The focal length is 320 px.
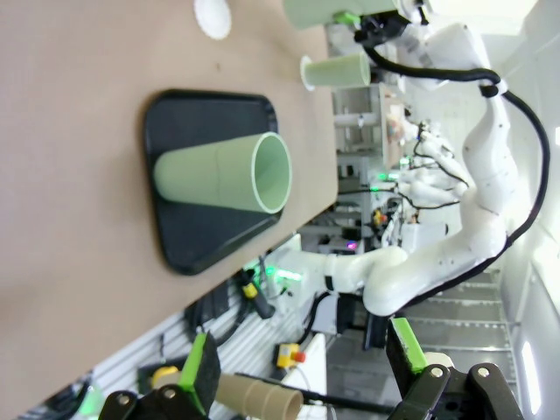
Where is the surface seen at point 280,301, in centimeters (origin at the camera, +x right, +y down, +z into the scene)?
(-0.3, 26.5, 96.3)

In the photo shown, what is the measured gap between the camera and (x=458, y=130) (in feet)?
13.40

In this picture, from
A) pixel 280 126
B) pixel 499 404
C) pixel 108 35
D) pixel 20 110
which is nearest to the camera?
pixel 499 404

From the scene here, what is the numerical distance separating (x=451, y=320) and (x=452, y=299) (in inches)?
16.97

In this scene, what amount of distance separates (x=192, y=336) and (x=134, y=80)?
21.51 inches

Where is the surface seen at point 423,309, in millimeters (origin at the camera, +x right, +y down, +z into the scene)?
(2116, 1388, 4274)

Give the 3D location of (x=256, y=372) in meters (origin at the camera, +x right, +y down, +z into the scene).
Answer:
(-0.077, 0.493, 0.922)

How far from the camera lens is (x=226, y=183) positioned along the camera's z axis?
323mm

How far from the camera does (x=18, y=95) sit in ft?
0.70

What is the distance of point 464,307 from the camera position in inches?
161.90

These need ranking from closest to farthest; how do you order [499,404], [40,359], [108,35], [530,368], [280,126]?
1. [499,404]
2. [40,359]
3. [108,35]
4. [280,126]
5. [530,368]

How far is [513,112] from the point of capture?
3.86 metres

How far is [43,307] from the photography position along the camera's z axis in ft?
0.83

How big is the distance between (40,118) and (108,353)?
0.28m

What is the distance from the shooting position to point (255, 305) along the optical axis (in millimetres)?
842

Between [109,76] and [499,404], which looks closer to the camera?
[499,404]

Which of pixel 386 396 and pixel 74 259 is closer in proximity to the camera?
pixel 74 259

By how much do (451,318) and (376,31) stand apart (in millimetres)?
4633

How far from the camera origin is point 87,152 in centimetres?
29.8

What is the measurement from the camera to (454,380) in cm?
10.1

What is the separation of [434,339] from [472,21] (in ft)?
13.40

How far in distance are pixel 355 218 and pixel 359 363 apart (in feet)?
7.12

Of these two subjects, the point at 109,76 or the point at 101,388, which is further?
the point at 101,388
